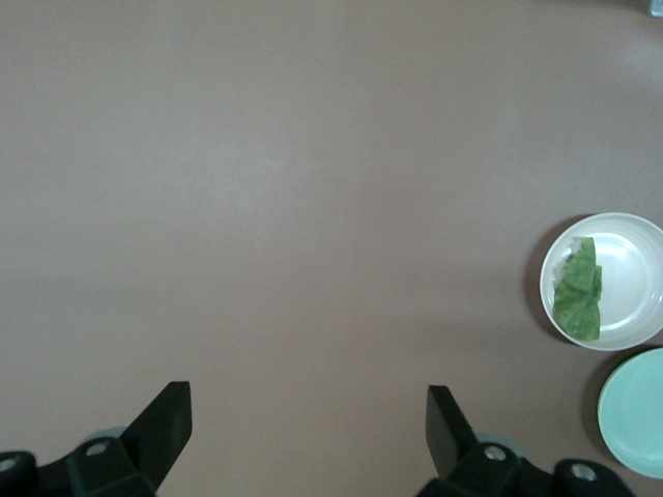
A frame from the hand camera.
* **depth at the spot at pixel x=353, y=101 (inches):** 23.0
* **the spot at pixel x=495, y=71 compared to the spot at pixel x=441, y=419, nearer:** spot at pixel x=441, y=419
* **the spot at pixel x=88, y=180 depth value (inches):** 24.2
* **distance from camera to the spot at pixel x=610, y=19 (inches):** 21.9
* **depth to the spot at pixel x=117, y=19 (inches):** 23.3
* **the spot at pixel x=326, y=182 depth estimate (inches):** 23.4
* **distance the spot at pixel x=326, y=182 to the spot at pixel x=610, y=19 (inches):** 18.0
